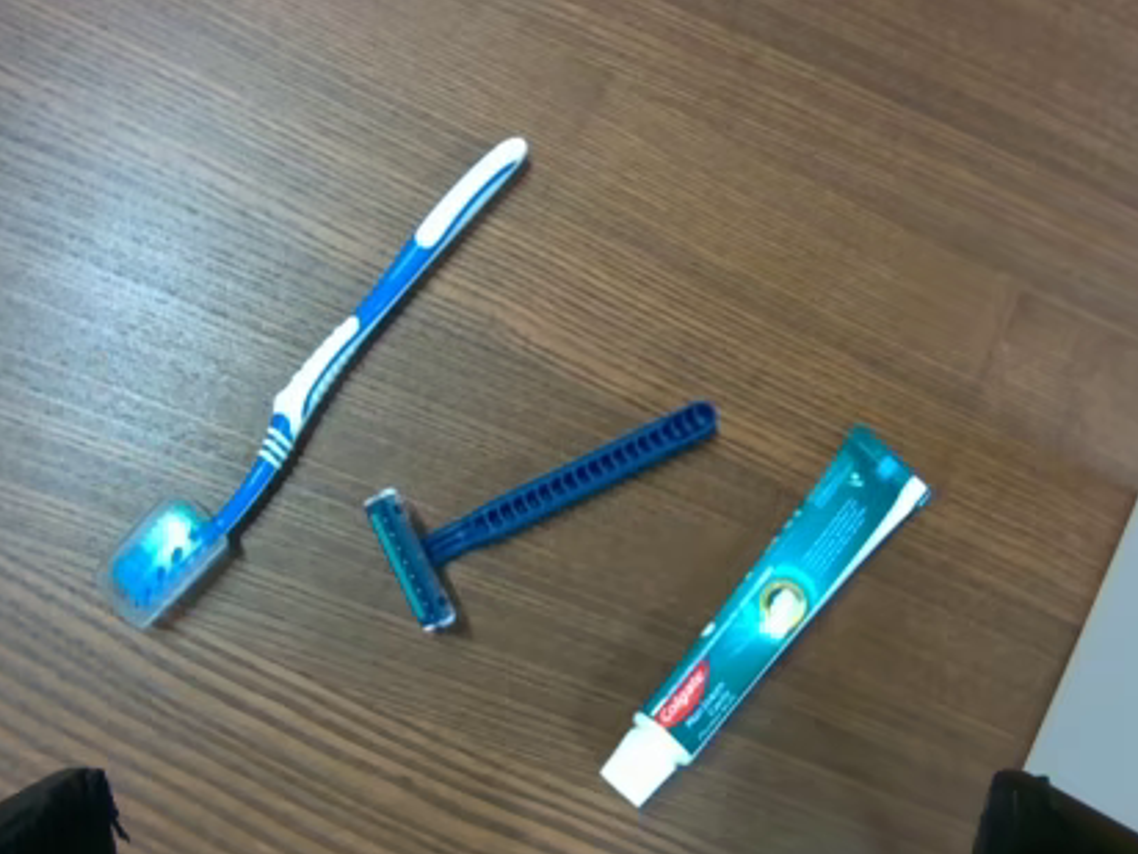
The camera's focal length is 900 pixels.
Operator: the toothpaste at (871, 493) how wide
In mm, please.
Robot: 24mm
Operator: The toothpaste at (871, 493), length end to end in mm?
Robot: 142mm
